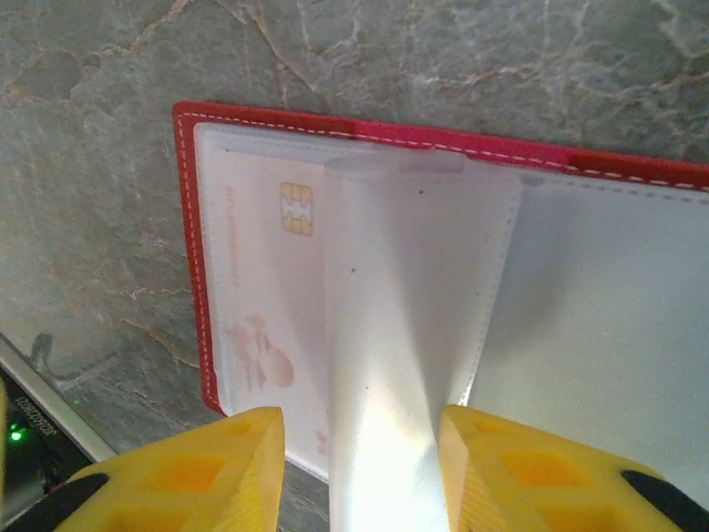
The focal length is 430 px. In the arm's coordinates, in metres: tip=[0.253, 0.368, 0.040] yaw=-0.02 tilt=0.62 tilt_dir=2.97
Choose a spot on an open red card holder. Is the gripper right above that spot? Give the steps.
Open red card holder: pixel (443, 145)
Where the gripper would land: (367, 418)
Error right in the image: about 0.007 m
Error up in the image: about 0.057 m
Image right, in the arm's axes = (cos(yaw), sin(yaw)) = (cos(-0.02), sin(-0.02)) = (1.000, -0.020)
Image up, in the arm's axes = (-sin(yaw), cos(yaw)) = (0.020, 1.000)
Move = error right * image right + error up * image up = 0.007 * (1.000, -0.020) + 0.057 * (0.020, 1.000) = (0.008, 0.057) m
Goal = tip + move = (0.253, 0.368) + (0.008, 0.057) = (0.261, 0.425) m
Length of the move = sqrt(0.008^2 + 0.057^2) = 0.058 m
Lined up (within 0.02 m)? 0.058 >= 0.02, so no
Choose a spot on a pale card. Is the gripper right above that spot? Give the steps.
Pale card: pixel (267, 288)
Where the gripper would land: (367, 418)
Error right in the image: about -0.037 m
Error up in the image: about 0.018 m
Image right, in the arm's axes = (cos(yaw), sin(yaw)) = (cos(-0.02), sin(-0.02)) = (1.000, -0.020)
Image up, in the arm's axes = (-sin(yaw), cos(yaw)) = (0.020, 1.000)
Move = error right * image right + error up * image up = -0.037 * (1.000, -0.020) + 0.018 * (0.020, 1.000) = (-0.037, 0.019) m
Goal = tip + move = (0.253, 0.368) + (-0.037, 0.019) = (0.216, 0.387) m
Length of the move = sqrt((-0.037)^2 + 0.019^2) = 0.042 m
Lined up (within 0.02 m)? 0.042 >= 0.02, so no
